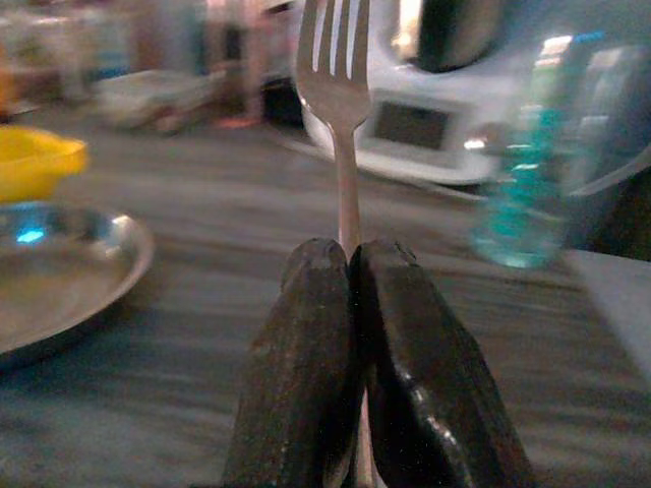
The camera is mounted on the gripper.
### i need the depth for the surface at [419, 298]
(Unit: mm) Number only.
69

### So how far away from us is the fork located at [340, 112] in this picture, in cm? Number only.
13.6

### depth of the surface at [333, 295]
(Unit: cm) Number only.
7.0

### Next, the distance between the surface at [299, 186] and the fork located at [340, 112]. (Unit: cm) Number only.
31.0

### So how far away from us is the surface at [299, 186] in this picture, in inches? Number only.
17.5

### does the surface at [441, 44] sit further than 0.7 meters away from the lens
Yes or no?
No.

